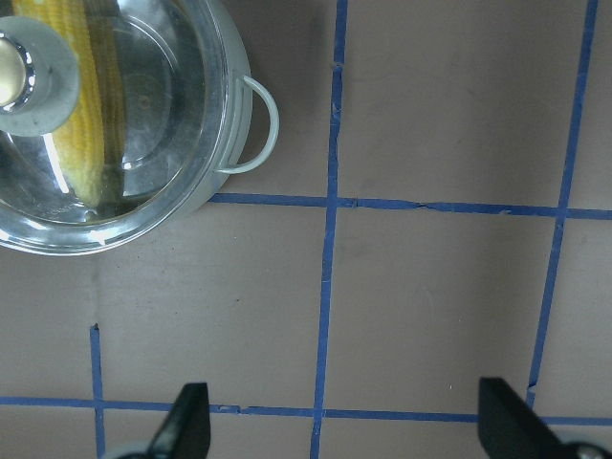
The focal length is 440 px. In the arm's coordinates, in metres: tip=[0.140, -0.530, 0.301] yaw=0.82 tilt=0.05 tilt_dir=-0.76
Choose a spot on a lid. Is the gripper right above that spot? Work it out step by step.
Lid: at (154, 143)
Going straight down, the gripper lands at: (320, 245)
Offset right in the picture ≈ -0.150 m
Offset up in the picture ≈ 0.104 m
Picture right, in the arm's axes = (cos(yaw), sin(yaw)) = (cos(0.82), sin(0.82)) = (0.682, 0.731)
Picture up, in the arm's axes = (-sin(yaw), cos(yaw)) = (-0.731, 0.682)
Move = offset right * picture right + offset up * picture up = -0.150 * (0.682, 0.731) + 0.104 * (-0.731, 0.682) = (-0.178, -0.039) m
Goal = tip + move = (0.140, -0.530) + (-0.178, -0.039) = (-0.038, -0.569) m
Distance to move = sqrt((-0.178)^2 + (-0.039)^2) = 0.182 m
Lined up (within 0.02 m)? 0.182 >= 0.02, so no
